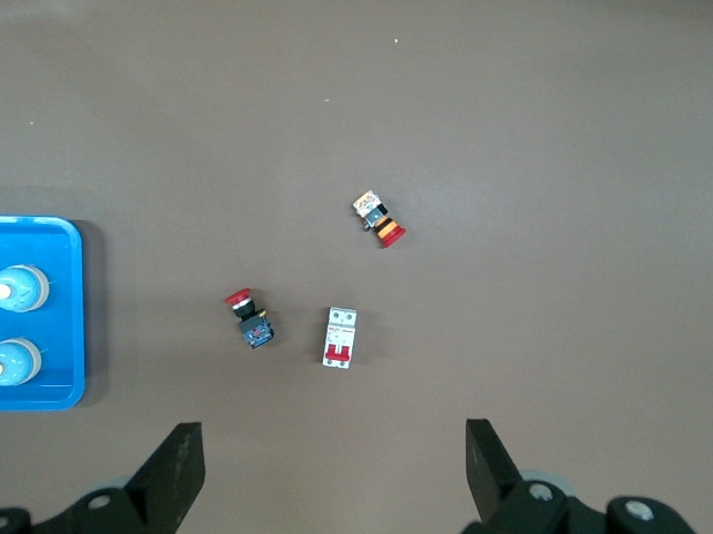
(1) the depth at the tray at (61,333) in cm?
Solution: 62.8
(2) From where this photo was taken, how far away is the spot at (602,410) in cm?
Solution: 65.7
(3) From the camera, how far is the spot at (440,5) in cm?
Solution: 61.2
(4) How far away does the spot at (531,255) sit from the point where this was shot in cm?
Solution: 63.9
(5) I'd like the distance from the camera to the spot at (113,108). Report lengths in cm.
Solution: 61.1
